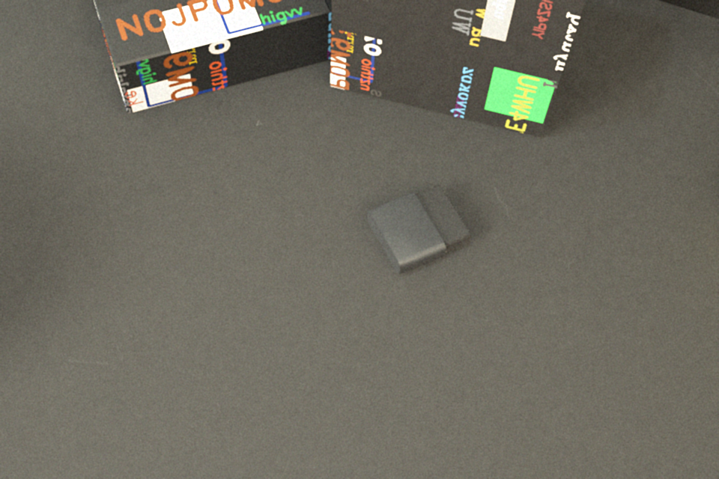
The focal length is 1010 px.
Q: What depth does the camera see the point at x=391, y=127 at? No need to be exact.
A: 0.40 meters
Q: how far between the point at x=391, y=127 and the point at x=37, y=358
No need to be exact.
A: 0.16 meters
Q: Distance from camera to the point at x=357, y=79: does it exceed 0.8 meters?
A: nope
